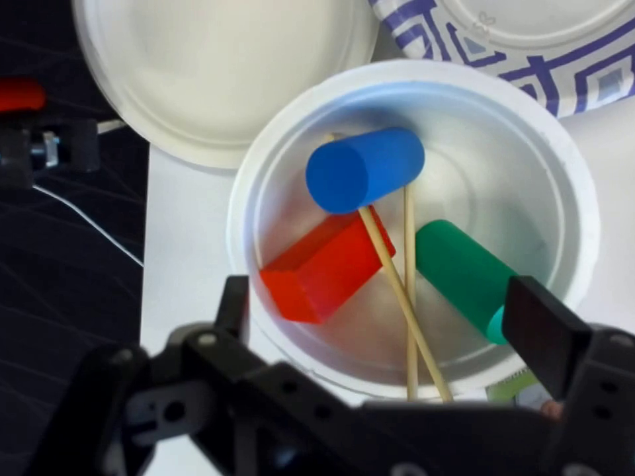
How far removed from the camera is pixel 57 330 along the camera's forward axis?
55.76 inches

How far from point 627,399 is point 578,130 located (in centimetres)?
18.4

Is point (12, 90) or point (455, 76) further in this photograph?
point (12, 90)

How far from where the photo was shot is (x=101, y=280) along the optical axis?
132.6 cm

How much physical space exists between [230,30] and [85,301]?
131.3 centimetres

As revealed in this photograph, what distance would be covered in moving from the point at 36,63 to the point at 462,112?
120.5cm

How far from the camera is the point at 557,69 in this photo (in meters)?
0.219

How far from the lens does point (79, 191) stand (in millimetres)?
1241

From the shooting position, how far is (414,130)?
0.786 feet

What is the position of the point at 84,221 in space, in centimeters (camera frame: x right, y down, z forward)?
(-62.7, -4.3, 126.8)

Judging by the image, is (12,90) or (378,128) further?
(12,90)

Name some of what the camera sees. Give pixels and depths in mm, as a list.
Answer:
- sticks (402,298): 233 mm

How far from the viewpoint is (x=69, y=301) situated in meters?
1.370

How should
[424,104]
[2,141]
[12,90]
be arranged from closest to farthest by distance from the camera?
[2,141], [424,104], [12,90]

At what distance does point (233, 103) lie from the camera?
256 mm

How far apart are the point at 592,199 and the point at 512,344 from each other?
0.074 m

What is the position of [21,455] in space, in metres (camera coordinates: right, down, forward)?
(-1.044, 0.770, 1.643)

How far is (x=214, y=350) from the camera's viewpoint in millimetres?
110
